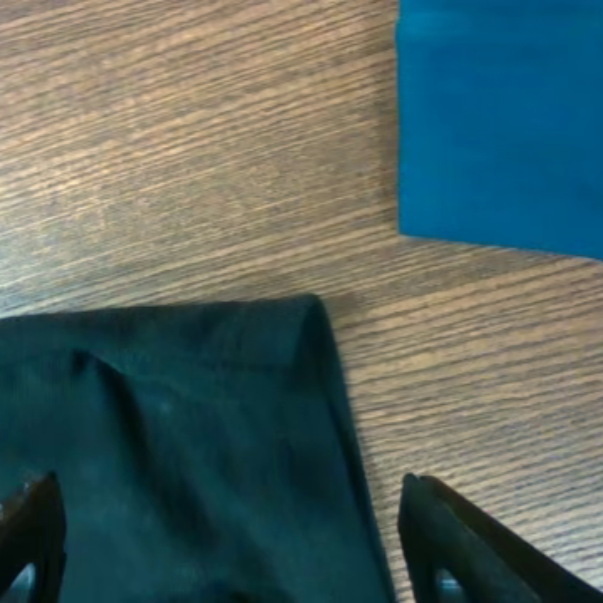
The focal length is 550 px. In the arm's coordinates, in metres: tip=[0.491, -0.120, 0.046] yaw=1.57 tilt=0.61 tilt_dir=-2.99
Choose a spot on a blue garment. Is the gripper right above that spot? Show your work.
Blue garment: pixel (593, 108)
Going straight down, the gripper lands at: (265, 462)
Gap right in the image: about 0.087 m
Gap up in the image: about 0.092 m
Image right, in the arm's axes = (cos(yaw), sin(yaw)) = (cos(1.57), sin(1.57)) = (0.001, 1.000)
Image up, in the arm's axes = (-sin(yaw), cos(yaw)) = (-1.000, 0.001)
Move = gap right * image right + gap up * image up = 0.087 * (0.001, 1.000) + 0.092 * (-1.000, 0.001) = (-0.092, 0.087) m
Goal = tip + move = (0.491, -0.120) + (-0.092, 0.087) = (0.399, -0.033) m
Distance to move = sqrt((-0.092)^2 + 0.087^2) = 0.127 m
Lined up (within 0.02 m)? 0.127 >= 0.02, so no
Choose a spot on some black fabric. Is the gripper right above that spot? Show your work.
Black fabric: pixel (176, 407)
Going straight down, the gripper lands at: (265, 462)
Gap right in the image: about -0.025 m
Gap up in the image: about 0.015 m
Image right, in the arm's axes = (cos(yaw), sin(yaw)) = (cos(1.57), sin(1.57)) = (0.001, 1.000)
Image up, in the arm's axes = (-sin(yaw), cos(yaw)) = (-1.000, 0.001)
Move = gap right * image right + gap up * image up = -0.025 * (0.001, 1.000) + 0.015 * (-1.000, 0.001) = (-0.015, -0.025) m
Goal = tip + move = (0.491, -0.120) + (-0.015, -0.025) = (0.476, -0.145) m
Distance to move = sqrt((-0.015)^2 + (-0.025)^2) = 0.029 m
Lined up (within 0.02 m)? 0.029 >= 0.02, so no
